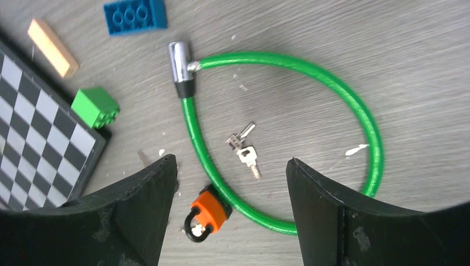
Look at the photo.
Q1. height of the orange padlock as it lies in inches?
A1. Its top is 1.8 inches up.

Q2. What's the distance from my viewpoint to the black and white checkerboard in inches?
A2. About 14.3 inches.

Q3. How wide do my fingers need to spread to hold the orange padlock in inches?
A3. It's about 1.6 inches across.

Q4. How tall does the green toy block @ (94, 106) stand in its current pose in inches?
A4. I'd say 1.3 inches.

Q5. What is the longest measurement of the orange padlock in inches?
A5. 2.3 inches or so.

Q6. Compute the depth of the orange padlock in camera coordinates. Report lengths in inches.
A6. 10.5 inches, roughly.

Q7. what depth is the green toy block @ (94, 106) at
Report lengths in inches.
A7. Estimated at 11.3 inches.

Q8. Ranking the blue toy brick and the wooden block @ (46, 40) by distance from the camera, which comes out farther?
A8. That's the wooden block.

